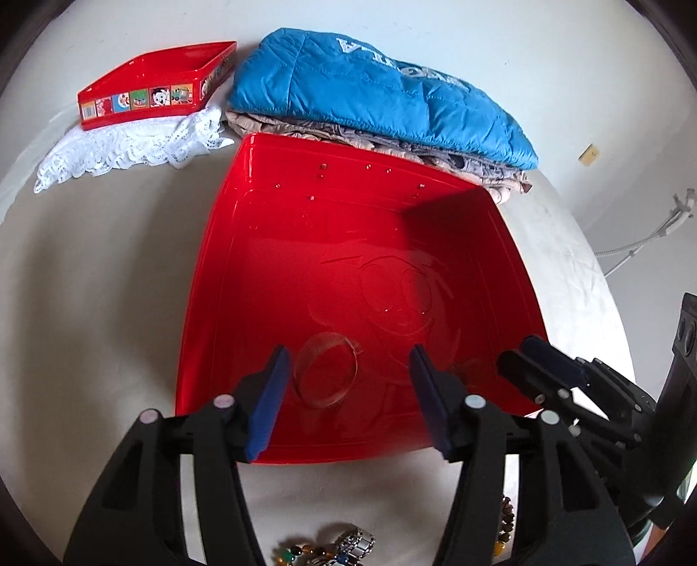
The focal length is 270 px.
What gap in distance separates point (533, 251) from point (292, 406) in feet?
1.315

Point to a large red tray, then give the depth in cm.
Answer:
(279, 270), 21.1 cm

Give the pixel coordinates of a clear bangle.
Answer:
[327,374]

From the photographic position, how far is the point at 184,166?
23.4 centimetres

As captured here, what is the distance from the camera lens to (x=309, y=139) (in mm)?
200

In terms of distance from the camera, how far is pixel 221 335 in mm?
171

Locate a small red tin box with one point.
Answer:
(157, 87)

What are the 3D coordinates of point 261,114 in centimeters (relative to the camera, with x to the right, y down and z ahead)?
(-11.1, -21.5, 27.2)

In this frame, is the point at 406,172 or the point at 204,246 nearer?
the point at 204,246

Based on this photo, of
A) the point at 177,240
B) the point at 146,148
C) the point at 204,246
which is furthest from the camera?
the point at 146,148

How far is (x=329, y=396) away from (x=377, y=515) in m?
0.098

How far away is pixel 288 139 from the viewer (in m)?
0.197

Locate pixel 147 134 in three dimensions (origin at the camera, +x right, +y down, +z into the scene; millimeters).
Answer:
(-246, -184, 214)

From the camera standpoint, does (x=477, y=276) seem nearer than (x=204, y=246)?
No

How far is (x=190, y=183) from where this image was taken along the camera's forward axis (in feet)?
0.740

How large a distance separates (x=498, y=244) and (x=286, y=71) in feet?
0.991

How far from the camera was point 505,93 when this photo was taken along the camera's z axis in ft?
1.499

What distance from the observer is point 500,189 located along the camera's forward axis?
35.3 centimetres

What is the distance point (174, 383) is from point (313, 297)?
0.124 metres

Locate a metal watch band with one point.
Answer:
(348,544)

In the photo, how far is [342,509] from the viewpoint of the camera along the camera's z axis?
13.3 centimetres
